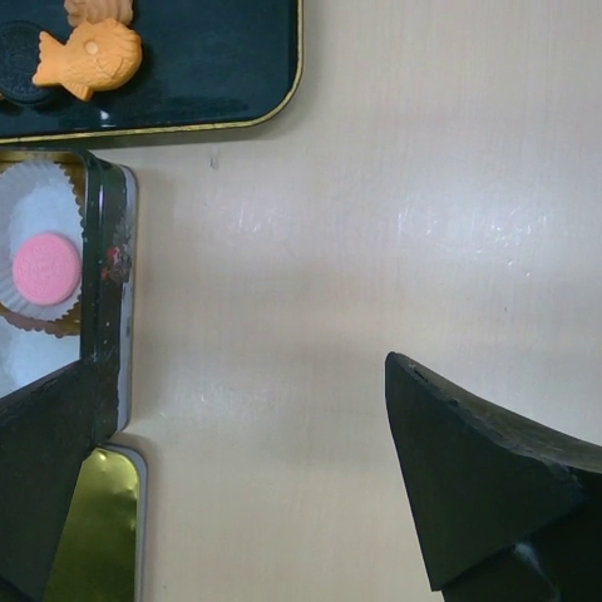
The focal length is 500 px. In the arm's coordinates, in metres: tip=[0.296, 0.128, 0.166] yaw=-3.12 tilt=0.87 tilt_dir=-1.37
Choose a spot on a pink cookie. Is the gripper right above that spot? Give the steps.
Pink cookie: at (47, 264)
Going straight down, the gripper lands at: (299, 331)
Offset right in the image ≈ -0.150 m
Offset up in the image ≈ 0.041 m
Image right, in the arm's axes = (cos(yaw), sin(yaw)) = (cos(-3.12), sin(-3.12)) = (-1.000, -0.022)
Image up, in the arm's axes = (-sin(yaw), cos(yaw)) = (0.022, -1.000)
Move = offset right × image right + offset up × image up = -0.150 × (-1.000, -0.022) + 0.041 × (0.022, -1.000) = (0.151, -0.038) m
New position = tip + move = (0.296, 0.128) + (0.151, -0.038) = (0.447, 0.090) m
Distance to move = √(0.151² + (-0.038)²) = 0.156 m
Lined up (within 0.02 m)? 0.156 ≥ 0.02, so no
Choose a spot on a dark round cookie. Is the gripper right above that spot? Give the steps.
Dark round cookie: at (10, 55)
Going straight down, the gripper lands at: (299, 331)
Offset right in the image ≈ -0.161 m
Offset up in the image ≈ 0.162 m
Image right, in the arm's axes = (cos(yaw), sin(yaw)) = (cos(-3.12), sin(-3.12)) = (-1.000, -0.022)
Image up, in the arm's axes = (-sin(yaw), cos(yaw)) = (0.022, -1.000)
Move = offset right × image right + offset up × image up = -0.161 × (-1.000, -0.022) + 0.162 × (0.022, -1.000) = (0.165, -0.158) m
New position = tip + move = (0.296, 0.128) + (0.165, -0.158) = (0.461, -0.030) m
Distance to move = √(0.165² + (-0.158)²) = 0.228 m
Lined up (within 0.02 m)? 0.228 ≥ 0.02, so no
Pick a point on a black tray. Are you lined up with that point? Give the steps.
Black tray: at (222, 59)
Going straight down, the gripper lands at: (299, 331)
Offset right in the image ≈ -0.040 m
Offset up in the image ≈ 0.156 m
Image right, in the arm's axes = (cos(yaw), sin(yaw)) = (cos(-3.12), sin(-3.12)) = (-1.000, -0.022)
Image up, in the arm's axes = (-sin(yaw), cos(yaw)) = (0.022, -1.000)
Move = offset right × image right + offset up × image up = -0.040 × (-1.000, -0.022) + 0.156 × (0.022, -1.000) = (0.043, -0.155) m
New position = tip + move = (0.296, 0.128) + (0.043, -0.155) = (0.339, -0.027) m
Distance to move = √(0.043² + (-0.155)²) = 0.161 m
Lined up (within 0.02 m)? 0.161 ≥ 0.02, so no
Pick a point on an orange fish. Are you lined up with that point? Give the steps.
Orange fish: at (99, 59)
Going straight down, the gripper lands at: (299, 331)
Offset right in the image ≈ -0.105 m
Offset up in the image ≈ 0.153 m
Image right, in the arm's axes = (cos(yaw), sin(yaw)) = (cos(-3.12), sin(-3.12)) = (-1.000, -0.022)
Image up, in the arm's axes = (-sin(yaw), cos(yaw)) = (0.022, -1.000)
Move = offset right × image right + offset up × image up = -0.105 × (-1.000, -0.022) + 0.153 × (0.022, -1.000) = (0.108, -0.151) m
New position = tip + move = (0.296, 0.128) + (0.108, -0.151) = (0.404, -0.023) m
Distance to move = √(0.108² + (-0.151)²) = 0.186 m
Lined up (within 0.02 m)? 0.186 ≥ 0.02, so no
